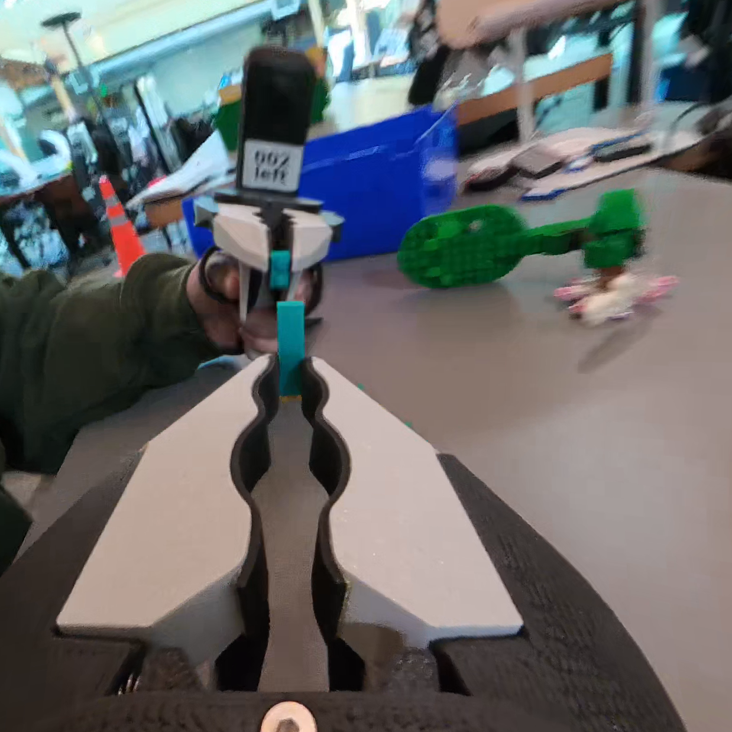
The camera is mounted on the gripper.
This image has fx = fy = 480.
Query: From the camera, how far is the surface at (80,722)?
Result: 4.4 centimeters.
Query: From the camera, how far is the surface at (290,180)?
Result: 34.1 centimeters.
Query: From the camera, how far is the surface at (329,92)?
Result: 119.4 centimeters.
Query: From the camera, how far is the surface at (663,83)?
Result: 296.5 centimeters.
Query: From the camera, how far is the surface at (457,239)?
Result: 38.9 centimeters.
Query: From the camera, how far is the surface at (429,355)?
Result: 34.2 centimeters.
